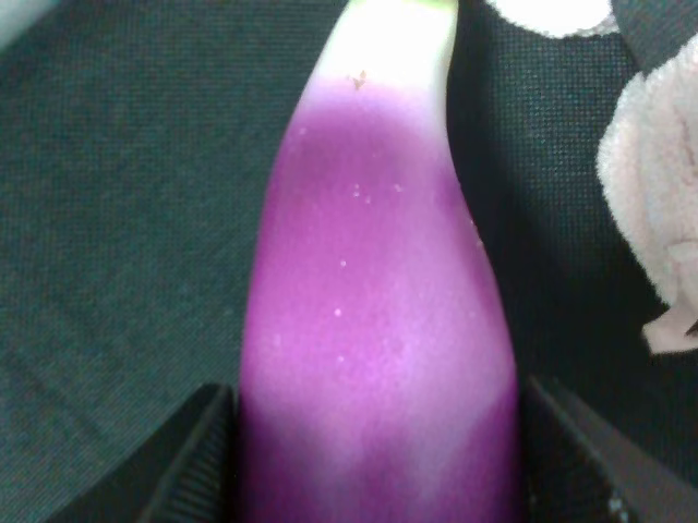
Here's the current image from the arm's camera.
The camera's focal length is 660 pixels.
Depth of pixel <250, 140> from the viewer?
A: 0.206 meters
B: 0.142 meters
A
How far away from the viewer does pixel <316, 378> sit?
A: 0.094 meters
B: 0.057 meters
C: 0.034 meters
A
distance camera the eggplant at <376, 328>
A: 0.255 meters
B: 0.155 meters
C: 0.094 meters
D: 0.419 meters
C
Estimate depth: pixel <206, 109>.
A: 0.338 meters
B: 0.896 meters
C: 0.550 meters
D: 0.207 meters
D
Quick one: depth of pixel <618, 35>?
A: 0.207 meters
B: 0.428 meters
C: 1.831 meters
D: 0.885 meters
A
depth of pixel <181, 41>
A: 0.409 meters
B: 0.797 meters
C: 0.210 meters
D: 1.553 meters
C
